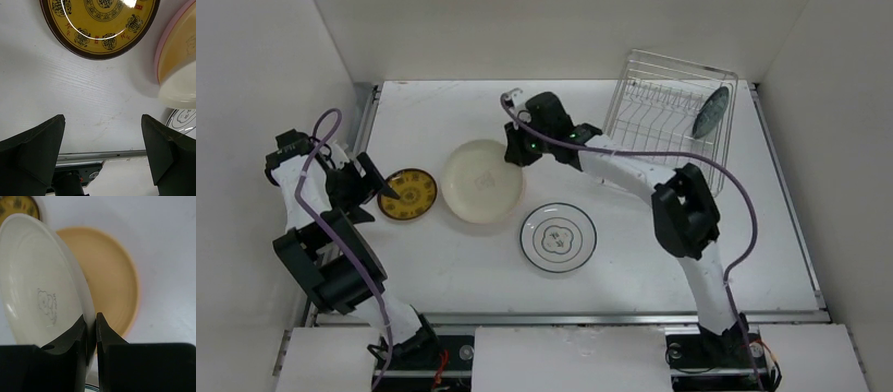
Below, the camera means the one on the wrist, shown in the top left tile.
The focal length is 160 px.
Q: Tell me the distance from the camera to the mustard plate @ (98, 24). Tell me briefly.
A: Close to 8.2 inches.
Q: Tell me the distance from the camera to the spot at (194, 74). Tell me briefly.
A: Close to 10.0 inches.
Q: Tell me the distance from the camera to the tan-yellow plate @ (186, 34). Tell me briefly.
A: Close to 10.2 inches.
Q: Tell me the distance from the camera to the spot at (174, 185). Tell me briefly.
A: Close to 3.0 inches.
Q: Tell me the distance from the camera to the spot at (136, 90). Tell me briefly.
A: Close to 12.5 inches.
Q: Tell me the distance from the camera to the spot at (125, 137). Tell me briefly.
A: Close to 16.1 inches.
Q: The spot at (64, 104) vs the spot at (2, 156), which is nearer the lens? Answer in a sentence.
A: The spot at (2, 156) is closer.
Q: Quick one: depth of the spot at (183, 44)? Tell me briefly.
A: Somewhere near 10.6 inches.
